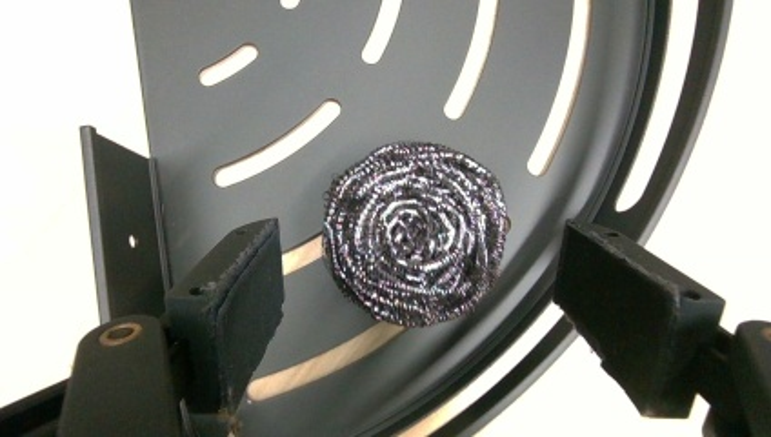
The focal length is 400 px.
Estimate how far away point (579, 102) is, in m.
0.16
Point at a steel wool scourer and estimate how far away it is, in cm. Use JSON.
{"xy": [415, 233], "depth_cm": 11.3}
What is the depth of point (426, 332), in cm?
15.0
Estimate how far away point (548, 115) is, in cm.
16.3
